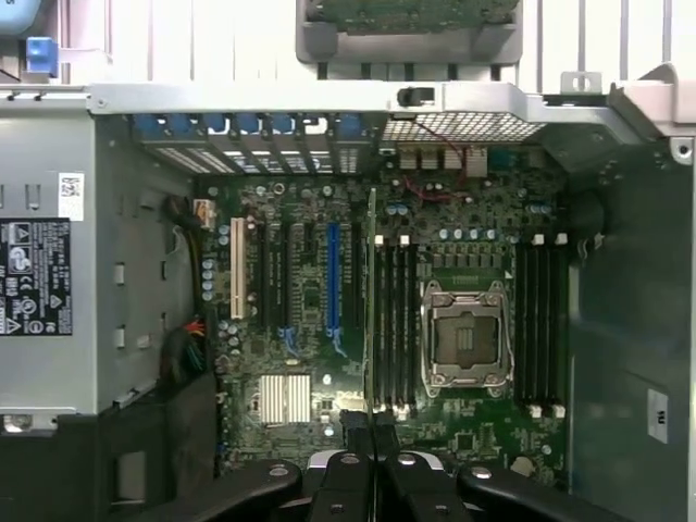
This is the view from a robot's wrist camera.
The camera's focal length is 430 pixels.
What's the extra depth of the spot at pixel <293, 200> beyond the spot at pixel <356, 145> (metres)? Round it. Answer in a sentence.
Along the depth axis, the spot at pixel <293, 200> lies beyond the spot at pixel <356, 145> by 0.11 metres.
What distance separates the spot at pixel <282, 384> from the spot at pixel <463, 421> (metres)? Round it. Answer in a sentence.
The straight-line distance between the spot at pixel <282, 384> and the spot at pixel <463, 421> is 0.16 metres.
Work out how far the spot at pixel <356, 145> is from the spot at pixel <103, 289>. I need it in metres. Round it. Answer in a sentence.
Between the spot at pixel <356, 145> and the spot at pixel <103, 289>, the distance is 0.17 metres.
How far away does the spot at pixel <463, 421> sit from the point where this was shot (metres)? Round it. Answer in a sentence.
Looking through the camera, the spot at pixel <463, 421> is about 0.38 metres away.
I want to know how far the spot at pixel <282, 384> is from the camera. I need it in metres. Round it. Answer in a sentence.
The depth of the spot at pixel <282, 384> is 0.37 metres.
How far does the camera sit from the spot at pixel <645, 57> (metres)? Round it. Answer in a sentence.
As far as I can tell, the spot at pixel <645, 57> is 0.39 metres from the camera.
